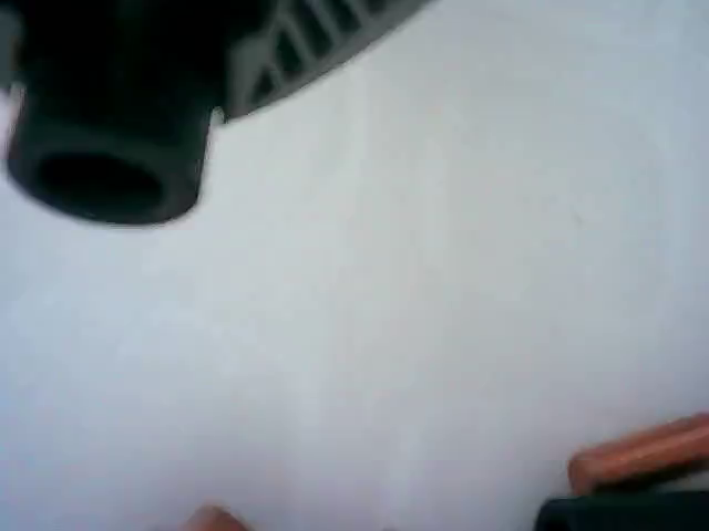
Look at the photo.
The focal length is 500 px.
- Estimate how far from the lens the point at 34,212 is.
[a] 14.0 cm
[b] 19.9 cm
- b
